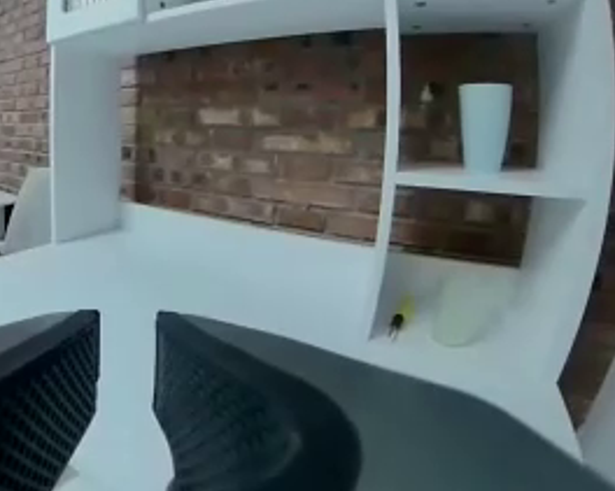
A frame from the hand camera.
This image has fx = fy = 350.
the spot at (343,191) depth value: 83cm
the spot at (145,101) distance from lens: 86cm
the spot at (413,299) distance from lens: 71cm
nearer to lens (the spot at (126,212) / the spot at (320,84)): the spot at (320,84)
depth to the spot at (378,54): 72cm
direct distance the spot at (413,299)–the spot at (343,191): 27cm
